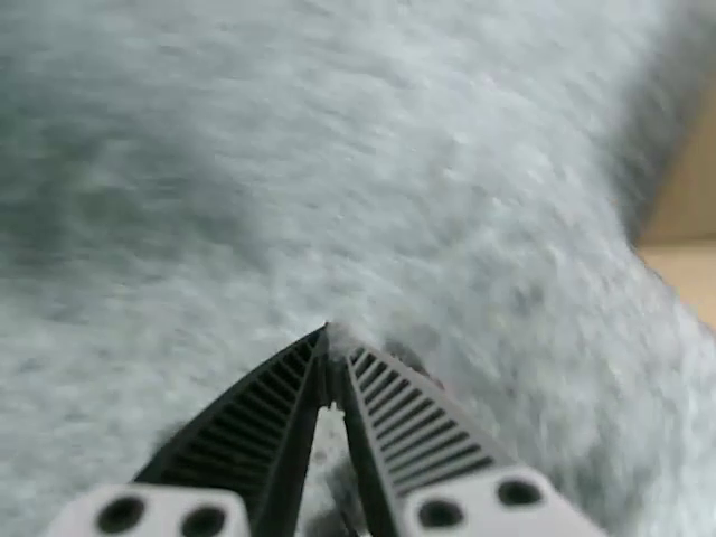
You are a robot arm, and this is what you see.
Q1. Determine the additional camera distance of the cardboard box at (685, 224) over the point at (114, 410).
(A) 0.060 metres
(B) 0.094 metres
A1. (A) 0.060 metres

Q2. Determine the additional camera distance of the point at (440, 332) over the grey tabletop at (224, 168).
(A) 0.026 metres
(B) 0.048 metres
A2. (A) 0.026 metres

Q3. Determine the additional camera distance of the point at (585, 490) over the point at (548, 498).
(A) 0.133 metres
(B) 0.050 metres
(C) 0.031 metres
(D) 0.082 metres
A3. (A) 0.133 metres

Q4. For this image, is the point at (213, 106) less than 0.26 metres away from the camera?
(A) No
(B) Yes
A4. (B) Yes

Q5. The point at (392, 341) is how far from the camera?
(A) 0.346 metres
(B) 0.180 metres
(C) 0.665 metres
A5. (B) 0.180 metres

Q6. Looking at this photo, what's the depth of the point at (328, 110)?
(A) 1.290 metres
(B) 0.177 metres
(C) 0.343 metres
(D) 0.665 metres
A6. (B) 0.177 metres

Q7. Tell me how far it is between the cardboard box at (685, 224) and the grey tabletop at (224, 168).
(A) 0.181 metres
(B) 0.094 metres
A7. (A) 0.181 metres

